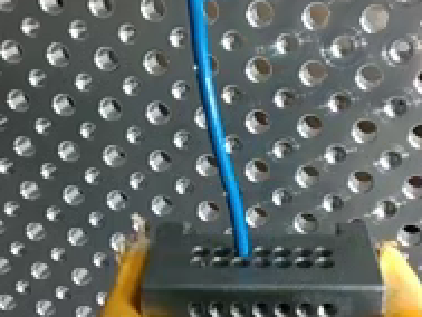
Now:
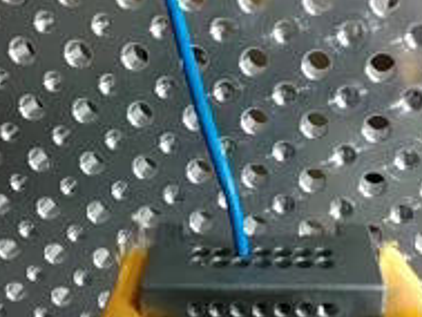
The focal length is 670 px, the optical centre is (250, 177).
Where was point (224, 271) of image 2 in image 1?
on the gripper
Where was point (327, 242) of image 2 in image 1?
on the gripper
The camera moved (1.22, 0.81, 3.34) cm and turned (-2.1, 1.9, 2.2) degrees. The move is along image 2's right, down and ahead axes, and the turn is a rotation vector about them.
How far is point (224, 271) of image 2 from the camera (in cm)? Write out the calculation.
Match in image 1: it moves with the camera, so can't triangulate
Depth ≈ 11.7 cm
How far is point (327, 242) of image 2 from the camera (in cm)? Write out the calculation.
Match in image 1: it moves with the camera, so can't triangulate
Depth ≈ 12.4 cm
